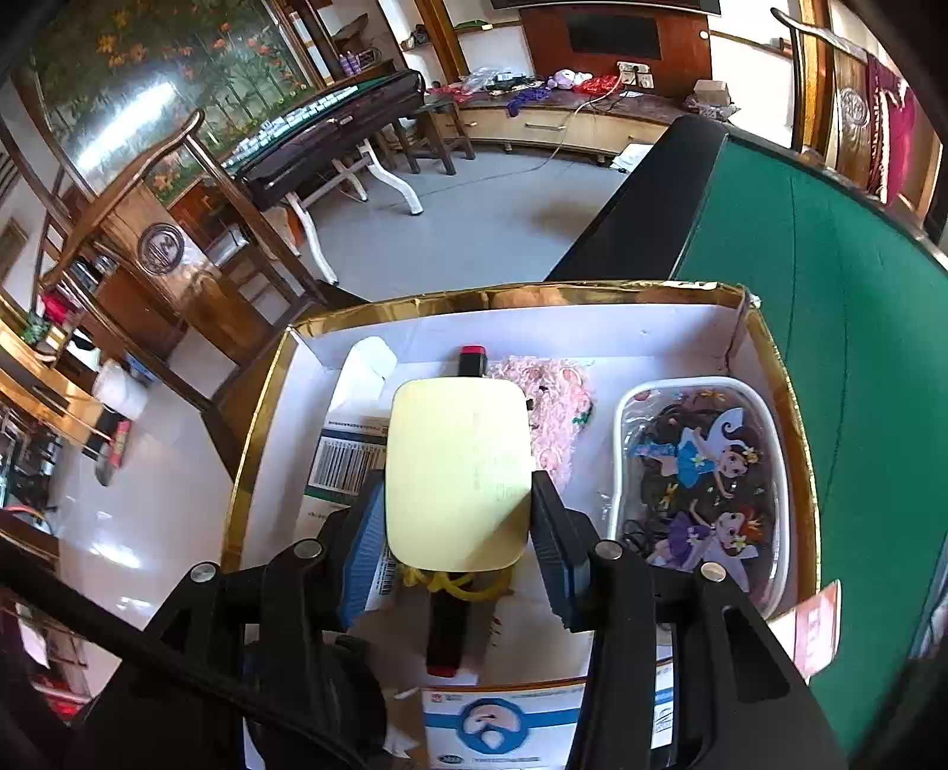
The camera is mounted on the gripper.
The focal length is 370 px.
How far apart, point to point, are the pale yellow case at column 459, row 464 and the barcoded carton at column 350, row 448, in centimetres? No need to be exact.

~5 centimeters

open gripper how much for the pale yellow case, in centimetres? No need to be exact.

~4 centimeters

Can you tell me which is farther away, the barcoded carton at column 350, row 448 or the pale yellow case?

the barcoded carton

